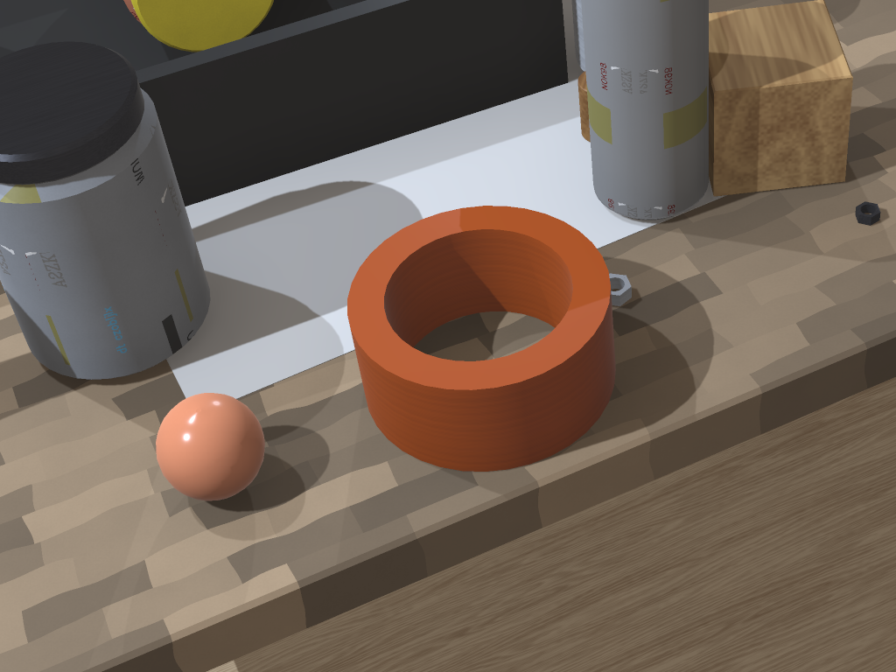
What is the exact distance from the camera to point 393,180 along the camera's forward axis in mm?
778

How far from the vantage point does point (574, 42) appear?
0.84m

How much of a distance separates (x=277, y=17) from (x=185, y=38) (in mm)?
63

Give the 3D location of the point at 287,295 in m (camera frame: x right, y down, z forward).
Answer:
(-0.072, -0.018, 0.729)

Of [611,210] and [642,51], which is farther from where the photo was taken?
[611,210]

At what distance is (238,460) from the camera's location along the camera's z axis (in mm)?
624

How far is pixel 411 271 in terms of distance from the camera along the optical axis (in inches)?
26.49

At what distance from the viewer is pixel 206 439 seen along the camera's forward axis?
0.62m

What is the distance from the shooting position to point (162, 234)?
0.67 meters

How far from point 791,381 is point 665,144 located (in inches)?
4.66

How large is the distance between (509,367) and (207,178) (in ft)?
0.75

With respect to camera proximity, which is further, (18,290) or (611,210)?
(611,210)

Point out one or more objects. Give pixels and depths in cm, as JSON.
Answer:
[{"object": "jar", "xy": [92, 216], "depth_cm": 63.6}, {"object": "nut", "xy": [867, 209], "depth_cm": 72.3}]

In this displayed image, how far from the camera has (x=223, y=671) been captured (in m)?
1.34

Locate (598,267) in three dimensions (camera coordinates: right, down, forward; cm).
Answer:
(6.1, -2.8, 64.9)

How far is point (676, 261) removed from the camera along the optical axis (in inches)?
28.21

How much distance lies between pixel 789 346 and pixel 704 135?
10.6 cm

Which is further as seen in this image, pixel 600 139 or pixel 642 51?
pixel 600 139
